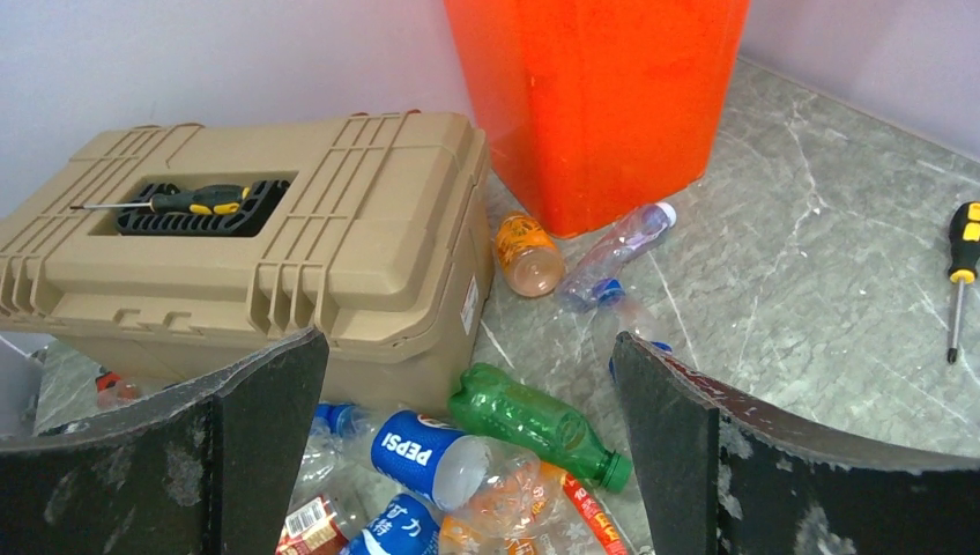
Reading the image from its left edge, does the yellow-and-black screwdriver at pixel (x=215, y=199) come later than the green bottle at pixel (x=505, y=411)?
no
Which way should the yellow-and-black screwdriver at pixel (x=215, y=199) slide to get closer to the centre of the photo, left or right?
right
Cropping in from just one edge, from which edge, bottom or top, would the yellow-and-black screwdriver at pixel (x=215, y=199) survive longer than the green bottle at pixel (x=505, y=411)?
bottom
